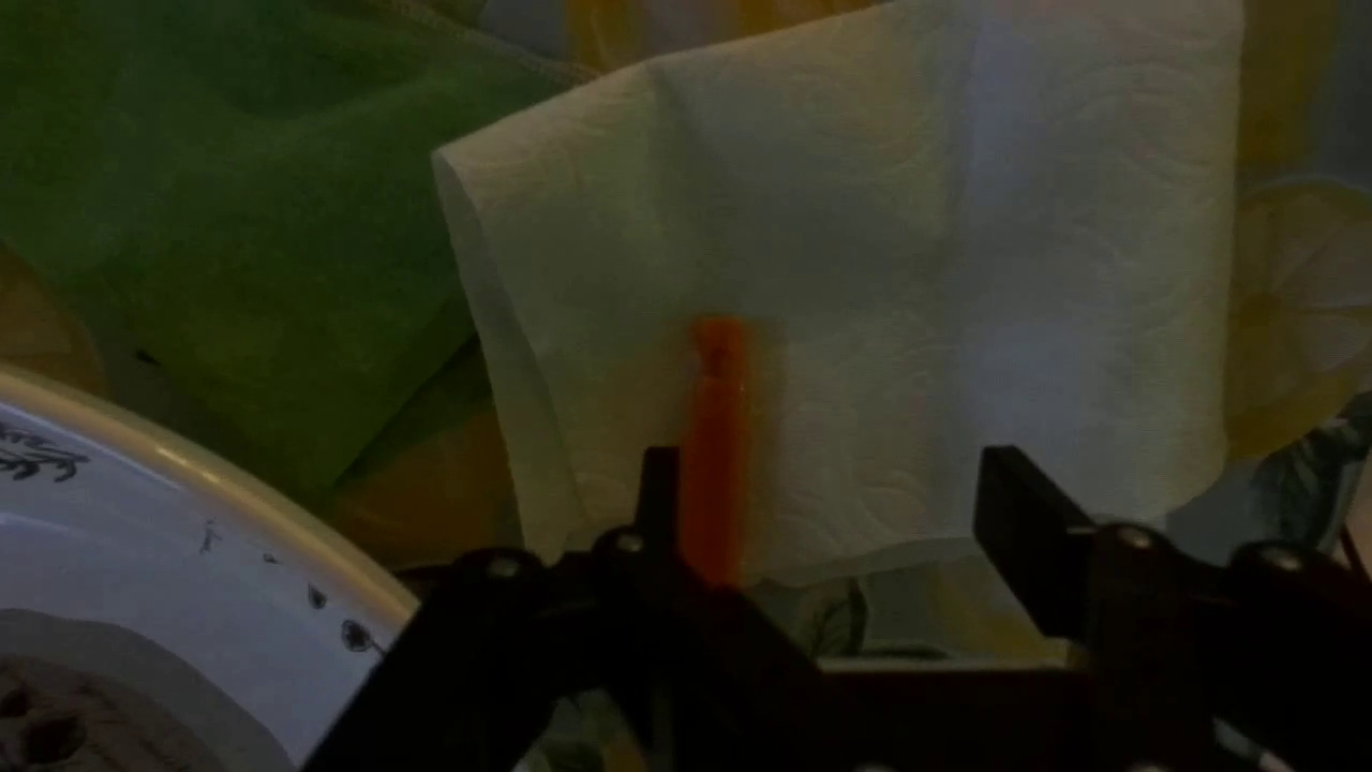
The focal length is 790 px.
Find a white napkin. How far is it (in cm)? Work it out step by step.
Location: (859, 214)
Endpoints: (485, 358), (1232, 223)
Apparent size = √((1232 - 485)² + (358 - 223)²) = 759 px
Real size ≈ 17.6 cm
Depth = focal length · real size / apparent size = 790 · 17.6 / 759 = 18.3 cm
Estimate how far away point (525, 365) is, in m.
0.183
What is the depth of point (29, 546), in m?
0.178
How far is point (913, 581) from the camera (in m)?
0.220
